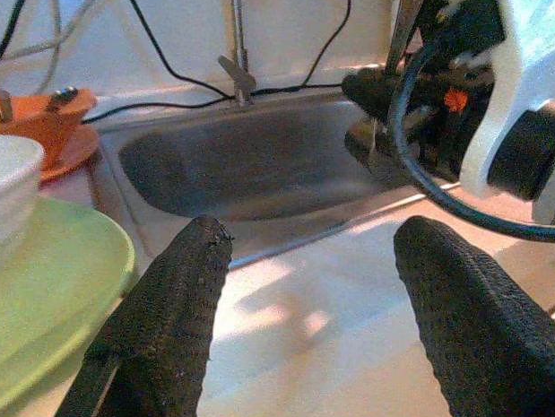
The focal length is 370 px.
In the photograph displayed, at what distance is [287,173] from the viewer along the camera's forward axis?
0.637m

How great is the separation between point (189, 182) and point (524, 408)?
524 millimetres

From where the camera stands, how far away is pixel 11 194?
0.130m

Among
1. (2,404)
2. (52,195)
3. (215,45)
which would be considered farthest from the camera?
(215,45)

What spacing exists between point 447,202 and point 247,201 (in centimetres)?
50.2

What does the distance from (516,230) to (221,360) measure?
12.4 cm

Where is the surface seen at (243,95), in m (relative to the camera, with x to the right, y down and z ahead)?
(-0.055, -0.182, 0.587)

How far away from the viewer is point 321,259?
0.696 ft

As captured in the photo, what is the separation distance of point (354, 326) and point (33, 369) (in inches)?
5.22

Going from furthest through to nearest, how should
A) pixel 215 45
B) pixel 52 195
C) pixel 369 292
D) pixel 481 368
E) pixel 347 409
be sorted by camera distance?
pixel 215 45 > pixel 52 195 > pixel 369 292 > pixel 347 409 > pixel 481 368

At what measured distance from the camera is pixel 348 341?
16.9cm

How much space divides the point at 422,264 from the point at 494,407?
0.034 m

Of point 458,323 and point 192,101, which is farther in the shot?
point 192,101

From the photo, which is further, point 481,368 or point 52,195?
point 52,195

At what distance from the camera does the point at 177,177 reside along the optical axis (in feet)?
1.733

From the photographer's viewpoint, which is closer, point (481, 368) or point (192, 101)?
point (481, 368)

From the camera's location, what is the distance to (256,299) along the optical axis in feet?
0.611

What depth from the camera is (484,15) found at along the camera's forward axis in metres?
0.127

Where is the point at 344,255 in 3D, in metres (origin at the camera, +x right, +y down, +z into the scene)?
(0.040, 0.028, 0.215)

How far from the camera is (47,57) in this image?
484 mm

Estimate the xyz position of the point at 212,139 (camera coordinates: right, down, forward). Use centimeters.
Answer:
(-9.8, -10.5, 55.5)

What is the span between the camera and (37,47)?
46.6cm

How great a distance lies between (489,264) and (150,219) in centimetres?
23.6
